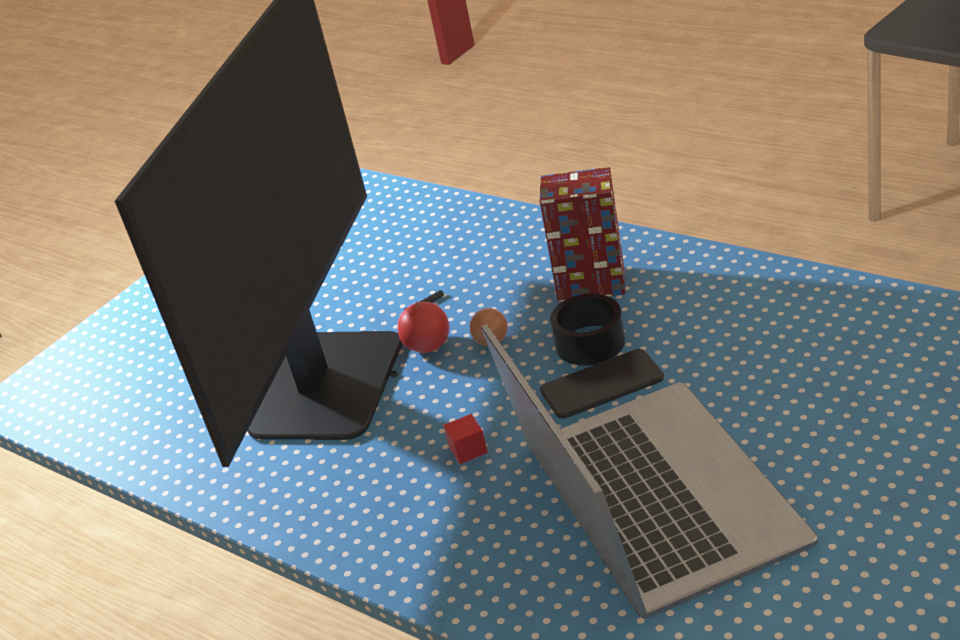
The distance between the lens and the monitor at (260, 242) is 155 centimeters.
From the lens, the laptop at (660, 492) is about 146 centimeters away.
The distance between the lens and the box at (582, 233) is 174 centimeters.
